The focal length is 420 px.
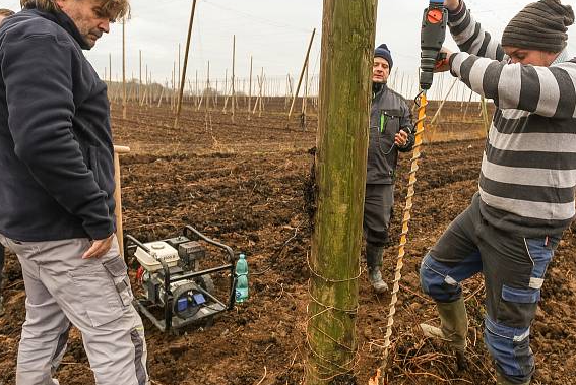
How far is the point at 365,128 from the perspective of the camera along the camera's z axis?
1.61 meters

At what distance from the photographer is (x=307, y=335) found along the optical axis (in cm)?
186

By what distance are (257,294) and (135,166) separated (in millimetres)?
6443

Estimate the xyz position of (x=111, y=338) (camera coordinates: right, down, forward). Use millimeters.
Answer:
(-756, 633, 1928)

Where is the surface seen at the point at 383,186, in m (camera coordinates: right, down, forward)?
(0.90, -0.06, 3.87)

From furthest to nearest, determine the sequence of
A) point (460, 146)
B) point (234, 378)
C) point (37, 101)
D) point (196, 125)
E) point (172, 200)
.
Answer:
point (196, 125) → point (460, 146) → point (172, 200) → point (234, 378) → point (37, 101)

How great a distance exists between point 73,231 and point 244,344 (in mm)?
1739

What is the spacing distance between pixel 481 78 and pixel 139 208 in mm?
5523

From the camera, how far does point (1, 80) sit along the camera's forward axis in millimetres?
1747

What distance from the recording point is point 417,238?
5632 millimetres

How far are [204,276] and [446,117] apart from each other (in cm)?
3393

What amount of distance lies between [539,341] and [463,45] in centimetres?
237

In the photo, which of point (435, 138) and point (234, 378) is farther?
point (435, 138)

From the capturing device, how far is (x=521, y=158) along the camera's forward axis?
1.99 m

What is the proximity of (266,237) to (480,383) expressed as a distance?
323cm

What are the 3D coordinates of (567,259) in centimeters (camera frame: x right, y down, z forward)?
(339, 81, 479)

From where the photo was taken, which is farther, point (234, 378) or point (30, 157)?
point (234, 378)

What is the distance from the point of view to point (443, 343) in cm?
285

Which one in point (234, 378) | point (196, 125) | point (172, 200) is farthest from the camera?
point (196, 125)

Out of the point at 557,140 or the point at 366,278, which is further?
the point at 366,278

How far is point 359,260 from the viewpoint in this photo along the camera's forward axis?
1.79m

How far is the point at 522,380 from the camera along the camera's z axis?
83.5 inches

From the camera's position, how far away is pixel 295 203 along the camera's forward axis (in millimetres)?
6825
